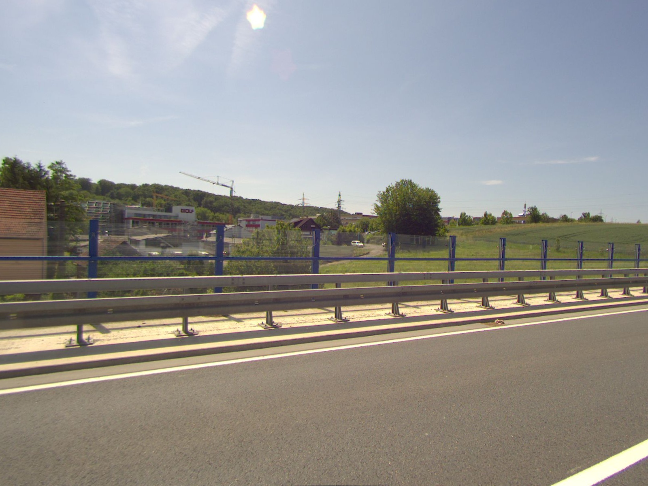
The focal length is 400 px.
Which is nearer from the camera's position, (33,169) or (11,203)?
(11,203)

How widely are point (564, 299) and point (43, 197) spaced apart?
56279 millimetres

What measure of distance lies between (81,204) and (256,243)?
49771 millimetres

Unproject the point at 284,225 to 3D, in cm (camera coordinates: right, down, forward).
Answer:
(-397, -170, 4044)

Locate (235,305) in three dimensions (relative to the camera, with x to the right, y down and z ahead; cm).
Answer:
(-134, 92, 611)

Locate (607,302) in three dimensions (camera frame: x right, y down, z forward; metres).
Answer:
(7.62, 1.53, 10.41)

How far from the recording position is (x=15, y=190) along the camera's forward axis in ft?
156

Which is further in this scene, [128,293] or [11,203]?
[11,203]

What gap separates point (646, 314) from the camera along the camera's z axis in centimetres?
858

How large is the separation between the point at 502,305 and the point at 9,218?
53.2 meters

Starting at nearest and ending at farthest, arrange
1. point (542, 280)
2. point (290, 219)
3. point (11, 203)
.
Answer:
point (542, 280) → point (290, 219) → point (11, 203)

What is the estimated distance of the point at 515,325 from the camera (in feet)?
24.0

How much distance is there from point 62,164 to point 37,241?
32903 mm

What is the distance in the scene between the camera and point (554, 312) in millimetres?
8766

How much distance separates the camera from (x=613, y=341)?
20.3ft

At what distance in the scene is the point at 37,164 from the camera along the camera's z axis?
5891 centimetres

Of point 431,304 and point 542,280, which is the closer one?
point 431,304

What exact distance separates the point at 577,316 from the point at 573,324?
1113mm

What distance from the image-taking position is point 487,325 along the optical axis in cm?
723

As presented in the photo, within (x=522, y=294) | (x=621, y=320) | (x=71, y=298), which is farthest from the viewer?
(x=522, y=294)

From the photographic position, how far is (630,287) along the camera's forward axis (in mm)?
12755

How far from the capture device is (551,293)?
34.2ft

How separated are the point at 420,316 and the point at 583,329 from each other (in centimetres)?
297
